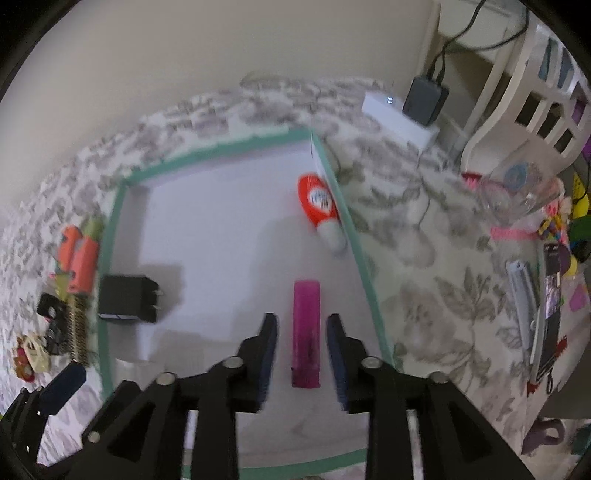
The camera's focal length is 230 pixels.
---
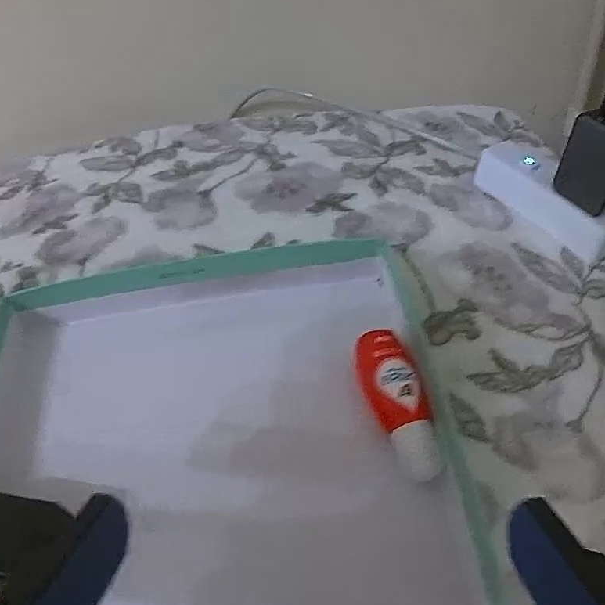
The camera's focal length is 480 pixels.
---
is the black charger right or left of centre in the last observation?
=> right
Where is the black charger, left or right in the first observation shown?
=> left
